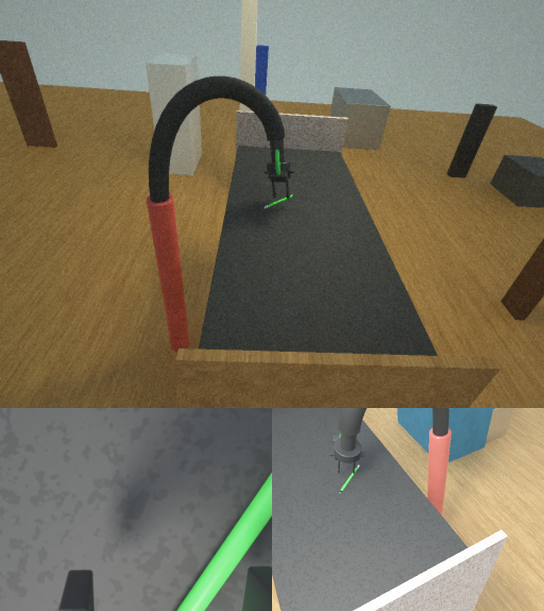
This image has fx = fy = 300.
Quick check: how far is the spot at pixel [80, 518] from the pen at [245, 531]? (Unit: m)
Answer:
approximately 0.062 m
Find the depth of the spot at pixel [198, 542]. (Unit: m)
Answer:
approximately 0.115 m
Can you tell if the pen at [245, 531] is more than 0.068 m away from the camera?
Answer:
yes
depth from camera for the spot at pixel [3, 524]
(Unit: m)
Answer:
approximately 0.127 m
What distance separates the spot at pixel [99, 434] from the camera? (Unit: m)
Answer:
approximately 0.116 m
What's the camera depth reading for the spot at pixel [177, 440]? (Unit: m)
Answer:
approximately 0.112 m
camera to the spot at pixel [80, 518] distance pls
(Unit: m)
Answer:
approximately 0.121 m
